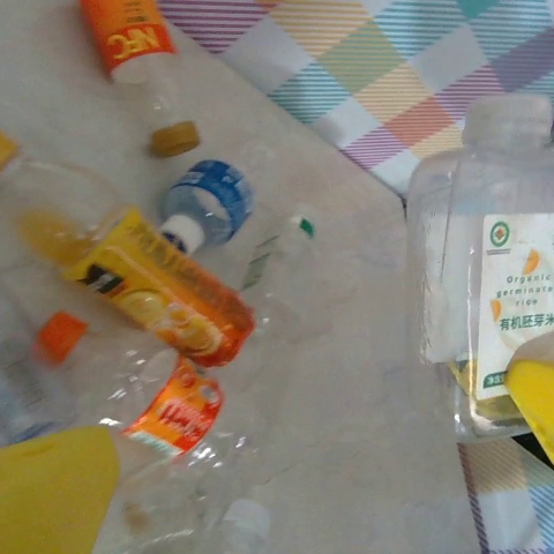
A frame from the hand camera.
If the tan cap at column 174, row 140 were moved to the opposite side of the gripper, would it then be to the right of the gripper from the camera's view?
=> Yes.
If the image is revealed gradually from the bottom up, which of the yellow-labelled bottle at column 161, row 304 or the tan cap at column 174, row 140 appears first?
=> The yellow-labelled bottle.
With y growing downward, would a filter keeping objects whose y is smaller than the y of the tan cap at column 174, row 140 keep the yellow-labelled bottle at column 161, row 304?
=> No.
